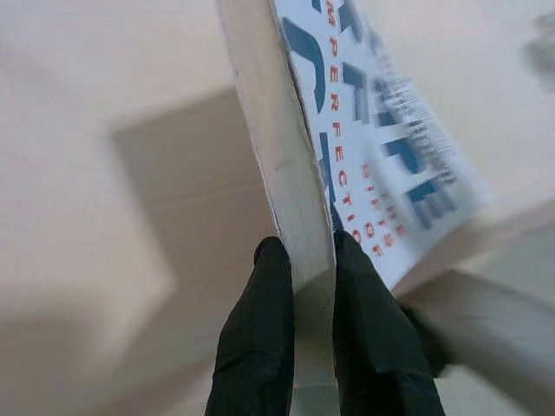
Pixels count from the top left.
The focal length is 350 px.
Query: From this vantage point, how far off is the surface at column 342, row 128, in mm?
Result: 129 mm.
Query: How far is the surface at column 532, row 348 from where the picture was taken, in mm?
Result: 261 mm.
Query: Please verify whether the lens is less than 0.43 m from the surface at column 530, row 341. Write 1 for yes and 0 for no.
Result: 1
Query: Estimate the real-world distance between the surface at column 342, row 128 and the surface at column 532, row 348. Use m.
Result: 0.248 m.
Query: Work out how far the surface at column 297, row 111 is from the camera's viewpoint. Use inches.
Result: 3.0 in.
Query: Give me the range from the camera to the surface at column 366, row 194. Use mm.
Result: 139 mm.
